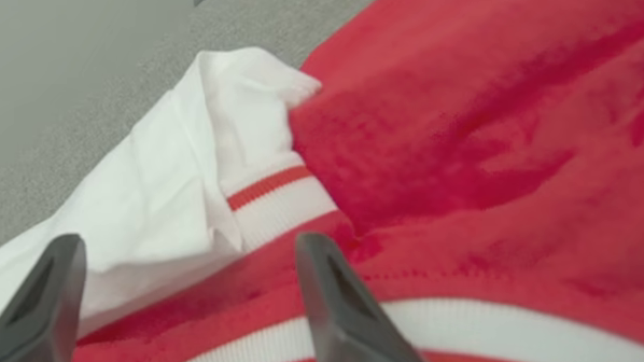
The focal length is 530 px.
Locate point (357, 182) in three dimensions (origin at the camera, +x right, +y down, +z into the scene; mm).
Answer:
(7, 0, 121)

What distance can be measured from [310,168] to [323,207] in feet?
0.035

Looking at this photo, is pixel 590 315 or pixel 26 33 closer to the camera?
pixel 590 315

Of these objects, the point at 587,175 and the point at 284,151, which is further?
the point at 284,151

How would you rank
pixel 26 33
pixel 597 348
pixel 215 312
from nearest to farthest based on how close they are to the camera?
pixel 597 348, pixel 215 312, pixel 26 33

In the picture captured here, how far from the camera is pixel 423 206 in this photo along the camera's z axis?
4.67 inches

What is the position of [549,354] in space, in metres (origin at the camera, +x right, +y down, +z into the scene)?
(0.034, 0.026, 0.086)

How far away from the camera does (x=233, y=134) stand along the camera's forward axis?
127 millimetres

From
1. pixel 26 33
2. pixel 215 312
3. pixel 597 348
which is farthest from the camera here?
pixel 26 33

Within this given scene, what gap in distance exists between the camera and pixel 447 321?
92 millimetres

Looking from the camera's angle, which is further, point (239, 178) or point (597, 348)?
point (239, 178)

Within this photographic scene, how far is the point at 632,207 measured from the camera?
0.311ft

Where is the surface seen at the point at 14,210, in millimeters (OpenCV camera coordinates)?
(-130, 12, 204)

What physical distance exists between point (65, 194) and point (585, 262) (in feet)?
0.576

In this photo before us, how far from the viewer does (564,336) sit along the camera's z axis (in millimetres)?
87

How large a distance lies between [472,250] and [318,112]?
4.6 centimetres

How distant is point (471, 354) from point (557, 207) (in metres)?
0.030

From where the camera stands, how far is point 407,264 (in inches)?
4.16

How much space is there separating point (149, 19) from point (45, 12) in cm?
11.1

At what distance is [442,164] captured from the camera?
11.8 centimetres

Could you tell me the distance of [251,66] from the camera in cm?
15.0

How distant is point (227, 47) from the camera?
0.222m

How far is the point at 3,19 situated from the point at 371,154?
1.663 feet
